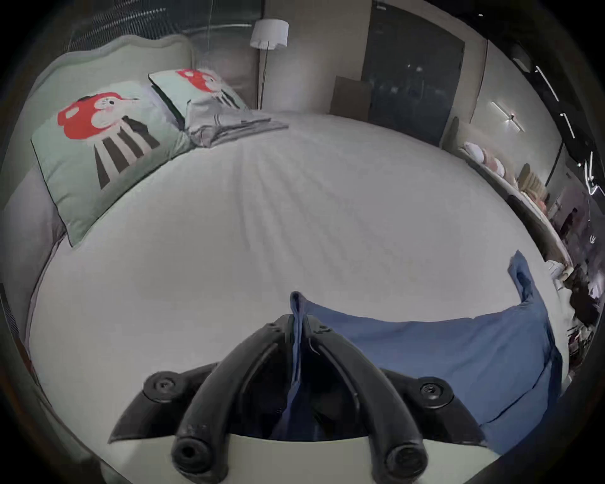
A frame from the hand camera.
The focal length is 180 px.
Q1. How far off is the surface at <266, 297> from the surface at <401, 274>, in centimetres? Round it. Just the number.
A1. 15

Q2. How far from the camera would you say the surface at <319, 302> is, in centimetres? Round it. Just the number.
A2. 16

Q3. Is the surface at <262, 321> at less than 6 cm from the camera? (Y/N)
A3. N

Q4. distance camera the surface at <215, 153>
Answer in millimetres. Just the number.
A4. 373

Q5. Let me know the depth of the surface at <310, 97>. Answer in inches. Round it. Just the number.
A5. 74

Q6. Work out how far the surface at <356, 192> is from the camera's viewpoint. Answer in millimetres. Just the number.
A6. 289

